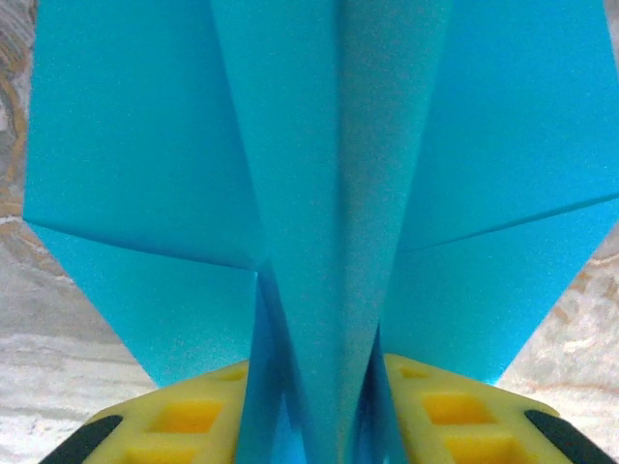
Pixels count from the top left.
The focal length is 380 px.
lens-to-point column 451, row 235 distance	8.1 cm
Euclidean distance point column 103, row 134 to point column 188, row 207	2.3 cm
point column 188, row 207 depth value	8.2 cm
